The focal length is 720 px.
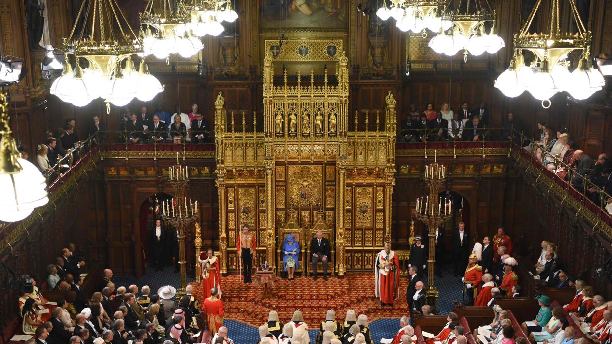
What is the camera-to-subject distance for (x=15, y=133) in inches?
637

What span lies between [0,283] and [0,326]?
854 mm

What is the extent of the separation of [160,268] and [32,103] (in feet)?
22.2

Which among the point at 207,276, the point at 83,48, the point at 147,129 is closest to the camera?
the point at 83,48

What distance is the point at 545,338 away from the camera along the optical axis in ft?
46.4

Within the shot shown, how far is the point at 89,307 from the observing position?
15383mm

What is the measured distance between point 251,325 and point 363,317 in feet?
13.9

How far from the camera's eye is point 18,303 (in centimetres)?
1451

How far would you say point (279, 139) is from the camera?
19.3 m

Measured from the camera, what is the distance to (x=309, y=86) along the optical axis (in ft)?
63.1

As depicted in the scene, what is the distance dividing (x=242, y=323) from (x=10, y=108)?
7303 mm

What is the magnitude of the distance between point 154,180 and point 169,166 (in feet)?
2.03

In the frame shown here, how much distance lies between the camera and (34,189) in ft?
15.4

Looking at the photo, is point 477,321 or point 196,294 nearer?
point 477,321

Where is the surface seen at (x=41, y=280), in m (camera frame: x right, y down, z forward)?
(-6.02, 2.48, 16.52)

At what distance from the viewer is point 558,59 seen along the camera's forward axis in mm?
8609

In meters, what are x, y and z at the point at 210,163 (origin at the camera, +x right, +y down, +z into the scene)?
(-2.71, -0.23, 20.66)

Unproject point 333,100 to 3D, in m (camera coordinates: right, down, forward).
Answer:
(0.72, -1.89, 19.05)

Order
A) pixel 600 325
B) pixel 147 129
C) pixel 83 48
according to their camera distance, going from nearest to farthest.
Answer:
pixel 83 48 → pixel 600 325 → pixel 147 129

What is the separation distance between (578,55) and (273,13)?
350 inches

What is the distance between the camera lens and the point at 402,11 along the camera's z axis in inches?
534

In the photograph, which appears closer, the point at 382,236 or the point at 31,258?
the point at 31,258
